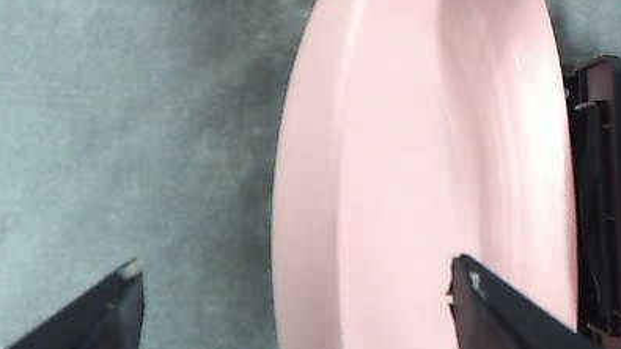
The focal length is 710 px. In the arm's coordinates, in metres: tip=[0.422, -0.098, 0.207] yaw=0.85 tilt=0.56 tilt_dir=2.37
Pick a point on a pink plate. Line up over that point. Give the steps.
Pink plate: at (425, 148)
Going straight down, the gripper lands at: (301, 276)
Offset right in the picture ≈ 0.046 m
Offset up in the picture ≈ 0.039 m
Picture right, in the arm's axes = (cos(yaw), sin(yaw)) = (cos(0.85), sin(0.85)) = (0.660, 0.751)
Picture up, in the arm's axes = (-sin(yaw), cos(yaw)) = (-0.751, 0.660)
Move = offset right × picture right + offset up × picture up = 0.046 × (0.660, 0.751) + 0.039 × (-0.751, 0.660) = (0.001, 0.060) m
Target = tip + move = (0.422, -0.098) + (0.001, 0.060) = (0.423, -0.038) m
Distance to move = √(0.001² + 0.060²) = 0.060 m
Lined up to begin with (within 0.02 m)? 0.060 ≥ 0.02, so no
